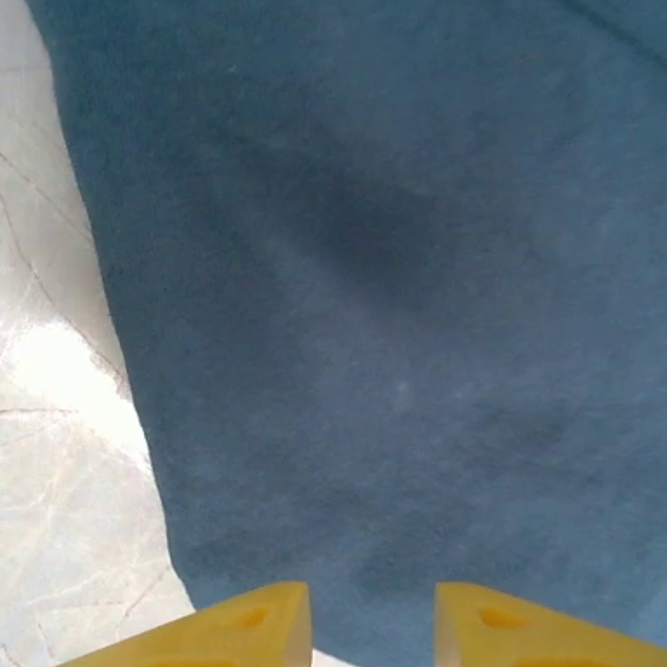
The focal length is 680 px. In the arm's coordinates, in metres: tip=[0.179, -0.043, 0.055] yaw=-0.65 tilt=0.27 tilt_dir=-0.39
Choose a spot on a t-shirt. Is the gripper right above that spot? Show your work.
T-shirt: at (482, 289)
Spot straight below the gripper: (315, 468)
Error right in the picture ≈ 0.032 m
Error up in the picture ≈ 0.033 m
Picture right, in the arm's axes = (cos(yaw), sin(yaw)) = (cos(-0.65), sin(-0.65)) = (0.796, -0.605)
Picture up, in the arm's axes = (-sin(yaw), cos(yaw)) = (0.605, 0.796)
Move = error right × picture right + error up × picture up = 0.032 × (0.796, -0.605) + 0.033 × (0.605, 0.796) = (0.045, 0.007) m
Goal = tip + move = (0.179, -0.043) + (0.045, 0.007) = (0.224, -0.036) m
Length of the move = √(0.045² + 0.007²) = 0.046 m
Lined up (within 0.02 m)? 0.046 ≥ 0.02, so no
